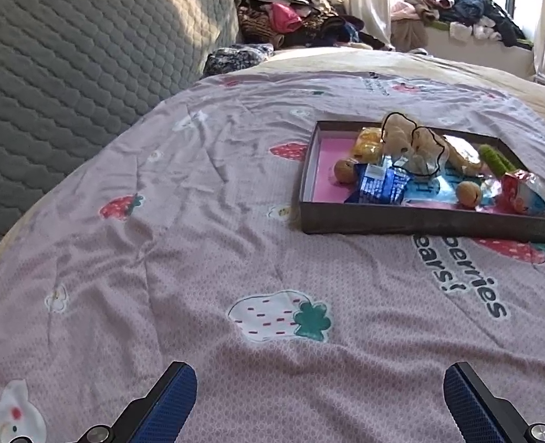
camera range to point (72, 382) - 7.9 in.
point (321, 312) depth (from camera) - 9.3 in.
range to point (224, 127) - 22.7 in.
